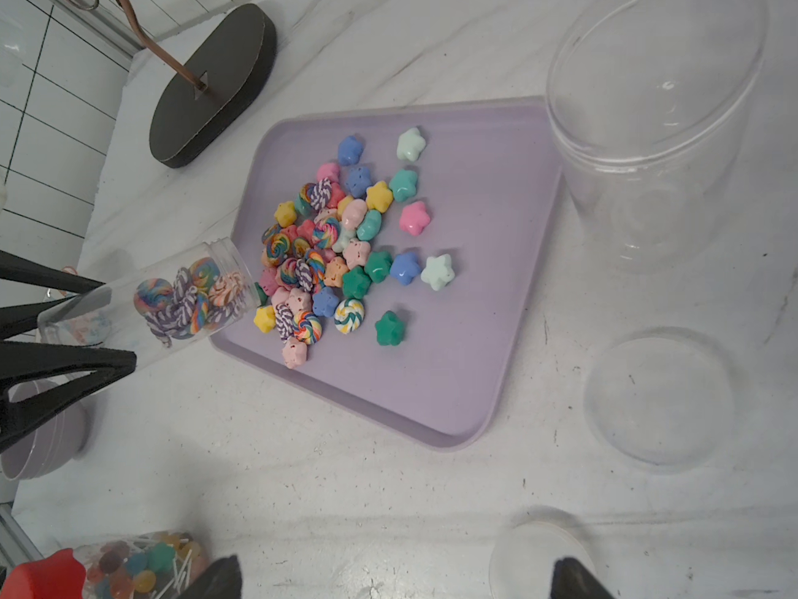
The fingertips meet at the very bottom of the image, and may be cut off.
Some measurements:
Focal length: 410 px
Give me the fingertip distance to the lilac tray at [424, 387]. (Unit: mm) Reply in plain English.
Something like 196 mm.
